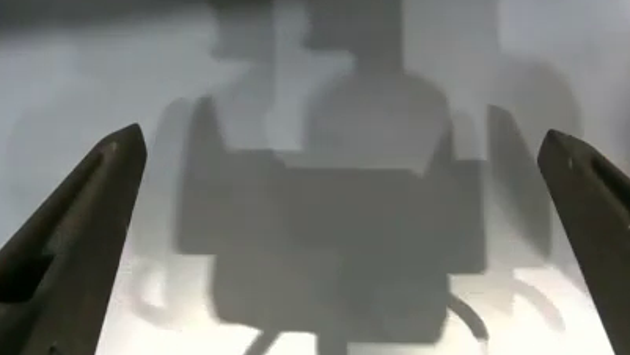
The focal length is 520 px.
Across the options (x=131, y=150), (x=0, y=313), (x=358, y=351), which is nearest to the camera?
(x=0, y=313)

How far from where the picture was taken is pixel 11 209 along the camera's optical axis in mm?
176

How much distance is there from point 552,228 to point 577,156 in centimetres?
6.1

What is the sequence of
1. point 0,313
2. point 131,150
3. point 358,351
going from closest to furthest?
point 0,313, point 131,150, point 358,351

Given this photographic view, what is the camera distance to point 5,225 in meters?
0.176

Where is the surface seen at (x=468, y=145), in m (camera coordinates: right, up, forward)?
(0.051, 0.011, 0.173)

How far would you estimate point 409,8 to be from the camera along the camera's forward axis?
179 mm

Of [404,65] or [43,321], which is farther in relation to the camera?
[404,65]

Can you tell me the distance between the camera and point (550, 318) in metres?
0.166

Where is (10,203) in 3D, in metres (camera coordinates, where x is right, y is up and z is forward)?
(-0.104, -0.009, 0.177)

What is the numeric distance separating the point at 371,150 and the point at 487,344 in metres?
0.072

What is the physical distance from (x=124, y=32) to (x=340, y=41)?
3.01 inches

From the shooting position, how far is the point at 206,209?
0.174 meters

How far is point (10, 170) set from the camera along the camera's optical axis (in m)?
0.178

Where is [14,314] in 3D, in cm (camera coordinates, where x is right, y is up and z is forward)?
(-4.5, -2.0, 7.7)

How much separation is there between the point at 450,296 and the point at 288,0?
0.114 meters

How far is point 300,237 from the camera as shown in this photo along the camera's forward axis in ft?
0.563

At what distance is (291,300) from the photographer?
0.554ft

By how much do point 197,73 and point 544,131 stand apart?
0.391 feet

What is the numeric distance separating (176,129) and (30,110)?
53mm

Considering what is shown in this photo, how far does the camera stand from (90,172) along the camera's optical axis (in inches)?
4.22

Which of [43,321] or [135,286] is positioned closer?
[43,321]

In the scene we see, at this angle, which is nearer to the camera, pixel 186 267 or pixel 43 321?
pixel 43 321
